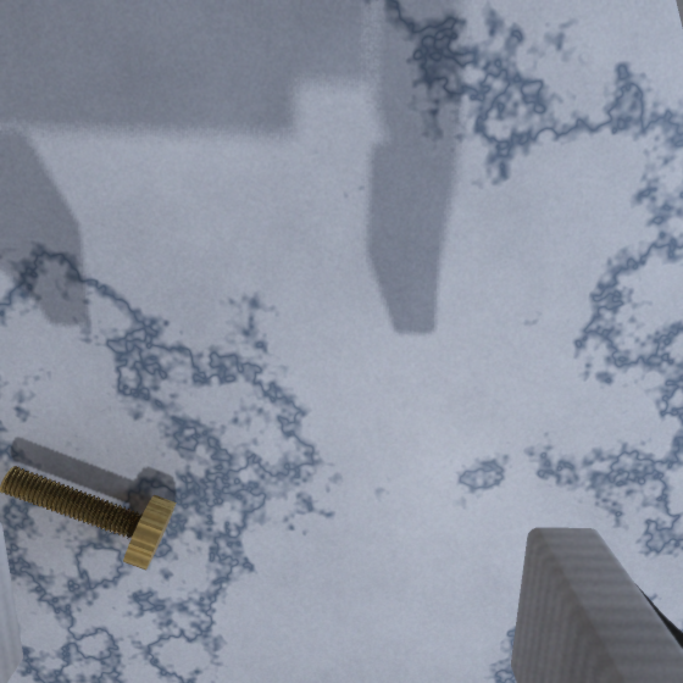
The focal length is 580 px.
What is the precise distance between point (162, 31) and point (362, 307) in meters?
0.082

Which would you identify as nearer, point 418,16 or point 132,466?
point 418,16

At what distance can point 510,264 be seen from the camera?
0.497ft

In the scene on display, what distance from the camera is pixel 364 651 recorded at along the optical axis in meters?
0.187

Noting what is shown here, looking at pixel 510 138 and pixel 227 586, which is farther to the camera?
pixel 227 586

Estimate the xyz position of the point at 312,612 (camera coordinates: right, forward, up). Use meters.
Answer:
(-0.009, 0.183, -0.086)

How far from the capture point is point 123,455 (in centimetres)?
16.7

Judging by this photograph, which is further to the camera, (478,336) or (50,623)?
(50,623)

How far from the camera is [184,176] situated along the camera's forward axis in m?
0.145

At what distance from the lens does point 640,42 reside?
13.7 centimetres

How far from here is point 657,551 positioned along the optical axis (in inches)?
6.93

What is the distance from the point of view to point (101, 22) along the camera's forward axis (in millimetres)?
136

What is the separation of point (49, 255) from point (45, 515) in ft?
0.258

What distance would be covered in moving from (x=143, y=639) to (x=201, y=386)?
90mm

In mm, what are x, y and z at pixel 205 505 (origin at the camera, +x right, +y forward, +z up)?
(-40, 172, -49)

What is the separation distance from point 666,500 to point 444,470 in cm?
6.7

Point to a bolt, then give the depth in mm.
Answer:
(95, 511), 158 mm

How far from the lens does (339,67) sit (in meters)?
0.138
